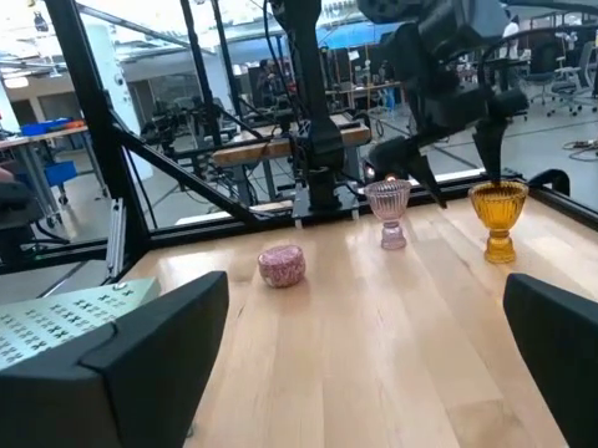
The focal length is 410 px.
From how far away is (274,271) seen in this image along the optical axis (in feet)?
1.746

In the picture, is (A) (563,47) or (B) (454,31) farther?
(A) (563,47)

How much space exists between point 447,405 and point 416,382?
0.112 feet

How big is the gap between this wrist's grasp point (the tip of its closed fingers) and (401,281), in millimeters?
404

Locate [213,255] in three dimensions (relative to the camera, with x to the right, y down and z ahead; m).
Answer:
(-0.143, 0.054, 0.705)

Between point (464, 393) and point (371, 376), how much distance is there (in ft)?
0.256

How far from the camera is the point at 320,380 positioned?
361 mm

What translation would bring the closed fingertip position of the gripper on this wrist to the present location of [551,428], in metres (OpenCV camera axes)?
(0.154, 0.124, 0.156)

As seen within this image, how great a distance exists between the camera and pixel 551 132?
444.8 cm

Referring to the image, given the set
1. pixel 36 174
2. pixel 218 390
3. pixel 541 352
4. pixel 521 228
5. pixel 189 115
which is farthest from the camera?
pixel 36 174

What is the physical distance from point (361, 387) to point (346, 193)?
513mm

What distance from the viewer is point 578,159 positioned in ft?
11.841

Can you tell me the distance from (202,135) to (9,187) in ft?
6.237

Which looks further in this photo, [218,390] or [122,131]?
[122,131]

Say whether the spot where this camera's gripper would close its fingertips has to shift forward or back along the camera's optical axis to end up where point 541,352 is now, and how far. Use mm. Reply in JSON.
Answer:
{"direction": "back", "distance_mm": 21}

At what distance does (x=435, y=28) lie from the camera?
416mm

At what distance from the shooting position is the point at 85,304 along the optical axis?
0.273 meters

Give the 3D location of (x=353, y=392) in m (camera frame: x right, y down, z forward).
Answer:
(0.046, 0.142, 0.337)

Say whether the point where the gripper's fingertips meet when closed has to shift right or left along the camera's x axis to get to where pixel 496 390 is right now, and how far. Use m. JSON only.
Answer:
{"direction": "right", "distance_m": 0.136}

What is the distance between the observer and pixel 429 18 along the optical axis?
42.4 centimetres

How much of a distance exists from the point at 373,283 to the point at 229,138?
2290 millimetres

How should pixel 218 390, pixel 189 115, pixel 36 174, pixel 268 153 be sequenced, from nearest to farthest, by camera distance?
pixel 218 390
pixel 268 153
pixel 189 115
pixel 36 174

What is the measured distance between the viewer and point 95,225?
3885mm

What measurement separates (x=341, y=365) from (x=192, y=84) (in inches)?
194.95

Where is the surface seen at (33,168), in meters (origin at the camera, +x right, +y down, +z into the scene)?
(-2.684, -0.562, 4.318)

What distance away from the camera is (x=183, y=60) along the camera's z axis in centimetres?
476.4

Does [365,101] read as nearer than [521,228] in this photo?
No
